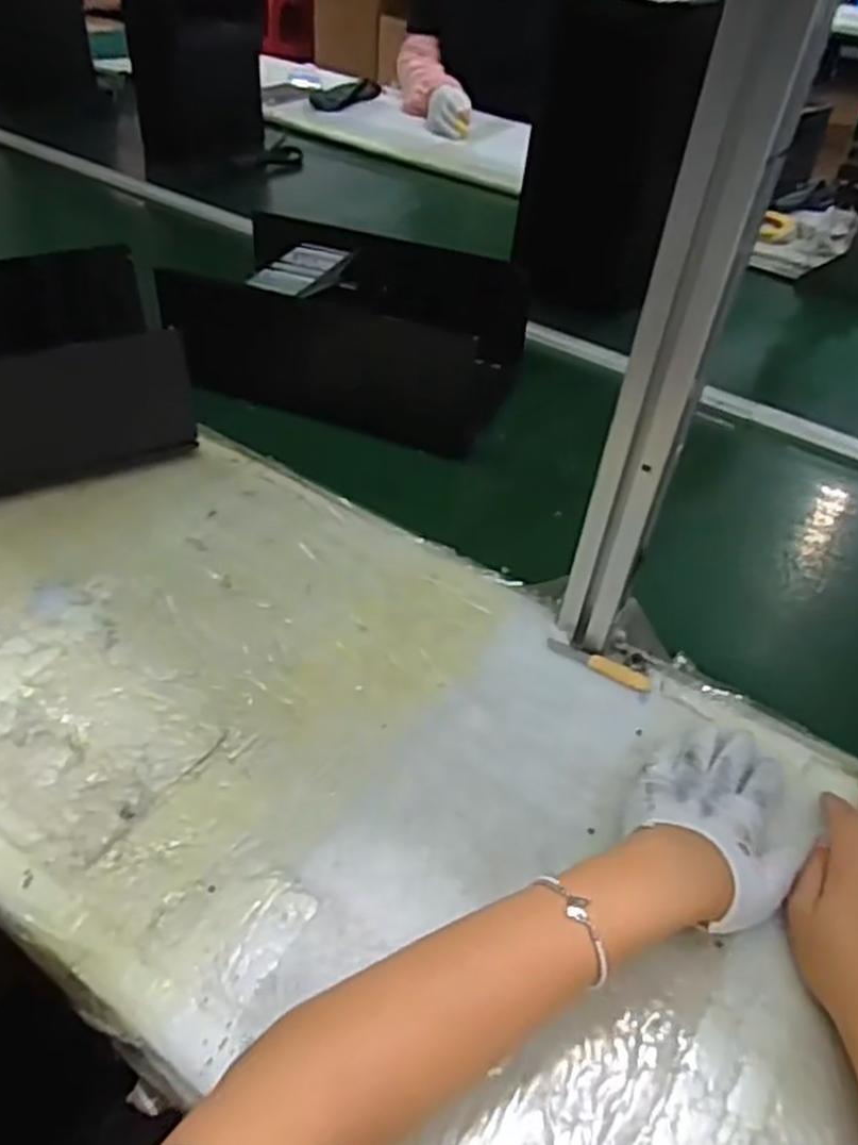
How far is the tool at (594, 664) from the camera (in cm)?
61.8
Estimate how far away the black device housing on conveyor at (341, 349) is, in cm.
88.8
